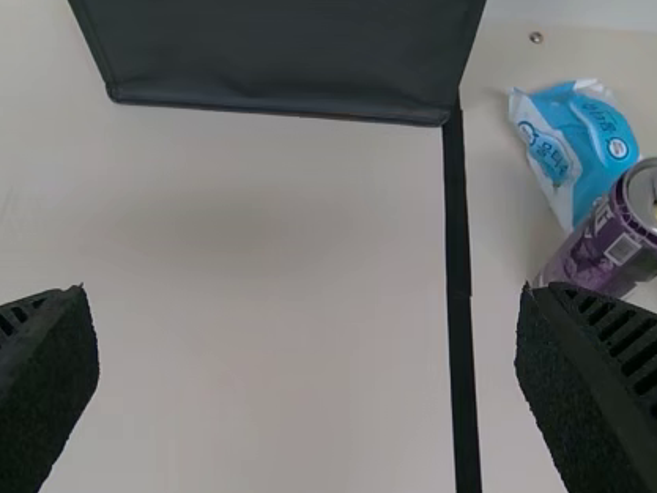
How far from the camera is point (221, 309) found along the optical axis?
452mm

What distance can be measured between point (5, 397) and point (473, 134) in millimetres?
493

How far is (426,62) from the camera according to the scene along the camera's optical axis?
0.47 meters

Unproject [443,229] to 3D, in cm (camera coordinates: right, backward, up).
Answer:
(9.1, -48.9, 1.4)

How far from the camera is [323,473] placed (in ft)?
1.33

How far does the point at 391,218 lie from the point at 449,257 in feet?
0.18

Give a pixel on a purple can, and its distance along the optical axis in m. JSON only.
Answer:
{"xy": [634, 224], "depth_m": 0.332}

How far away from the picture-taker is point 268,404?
42.3cm

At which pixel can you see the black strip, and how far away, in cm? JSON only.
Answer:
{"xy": [460, 358], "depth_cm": 44.3}

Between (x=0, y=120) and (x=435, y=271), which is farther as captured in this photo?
(x=0, y=120)

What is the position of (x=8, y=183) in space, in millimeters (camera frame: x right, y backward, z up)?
(-249, -490, 49)

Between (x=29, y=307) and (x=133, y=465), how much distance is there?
0.34m

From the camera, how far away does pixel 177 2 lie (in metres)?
0.43

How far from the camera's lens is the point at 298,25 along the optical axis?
1.470ft

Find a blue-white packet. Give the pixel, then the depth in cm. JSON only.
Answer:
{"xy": [580, 145], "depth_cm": 46.6}

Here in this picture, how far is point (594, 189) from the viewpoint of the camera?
45.5 centimetres

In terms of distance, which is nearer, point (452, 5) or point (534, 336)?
point (534, 336)

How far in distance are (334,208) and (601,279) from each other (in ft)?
0.68

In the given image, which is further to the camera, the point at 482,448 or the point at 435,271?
the point at 435,271

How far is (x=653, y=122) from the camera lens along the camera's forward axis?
0.55 m
